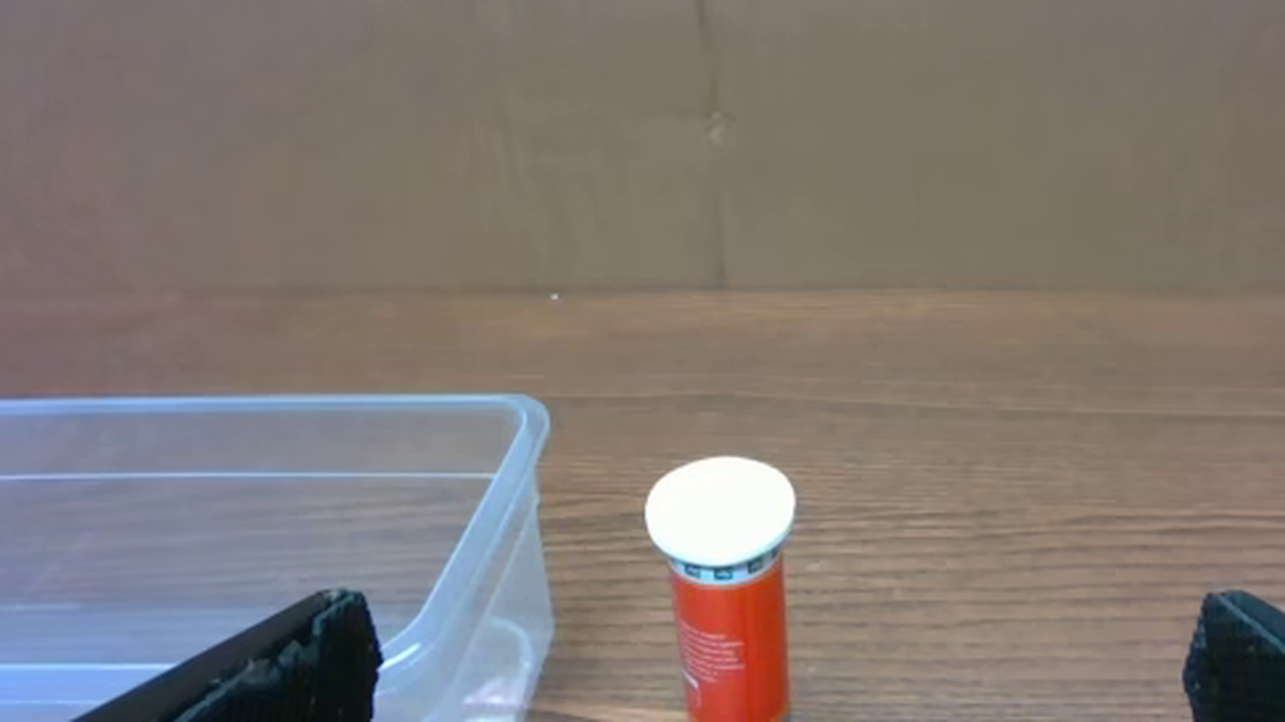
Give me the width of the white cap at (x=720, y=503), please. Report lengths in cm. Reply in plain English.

I'd estimate 3.3 centimetres.

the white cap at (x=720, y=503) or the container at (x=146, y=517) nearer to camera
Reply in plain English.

Pretty sure it's the white cap.

